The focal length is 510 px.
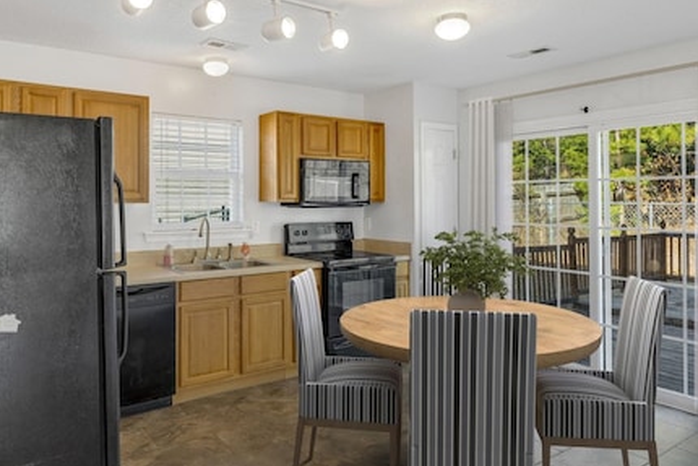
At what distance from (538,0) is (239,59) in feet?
6.64

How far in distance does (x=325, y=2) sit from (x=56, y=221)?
184 centimetres

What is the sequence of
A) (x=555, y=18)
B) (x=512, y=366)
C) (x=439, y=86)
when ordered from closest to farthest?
1. (x=512, y=366)
2. (x=555, y=18)
3. (x=439, y=86)

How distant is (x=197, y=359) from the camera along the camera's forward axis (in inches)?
137

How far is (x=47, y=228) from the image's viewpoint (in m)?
1.50

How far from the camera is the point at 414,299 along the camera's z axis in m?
3.19

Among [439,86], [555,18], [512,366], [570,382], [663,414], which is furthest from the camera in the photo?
[439,86]

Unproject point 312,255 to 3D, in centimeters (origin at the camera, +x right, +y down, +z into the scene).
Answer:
(-34, 19, 450)

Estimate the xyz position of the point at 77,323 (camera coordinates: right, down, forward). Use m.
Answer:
(-0.87, 0.29, 1.56)

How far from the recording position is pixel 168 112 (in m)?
3.81

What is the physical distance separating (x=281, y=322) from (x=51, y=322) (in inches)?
97.4

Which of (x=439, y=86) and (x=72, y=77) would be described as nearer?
(x=72, y=77)

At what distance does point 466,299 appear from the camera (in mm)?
2649

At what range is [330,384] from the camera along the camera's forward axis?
7.91 ft

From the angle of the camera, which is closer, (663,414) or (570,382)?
(570,382)

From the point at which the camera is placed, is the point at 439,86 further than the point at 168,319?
Yes

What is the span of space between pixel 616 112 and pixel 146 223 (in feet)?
11.8

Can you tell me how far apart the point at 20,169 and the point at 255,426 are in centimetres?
225

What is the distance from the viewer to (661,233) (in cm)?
386

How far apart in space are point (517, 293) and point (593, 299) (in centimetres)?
63

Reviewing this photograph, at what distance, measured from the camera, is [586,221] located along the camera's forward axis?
423 cm

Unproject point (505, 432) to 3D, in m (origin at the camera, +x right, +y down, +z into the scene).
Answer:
(0.53, 0.69, 1.91)

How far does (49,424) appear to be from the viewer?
153 centimetres
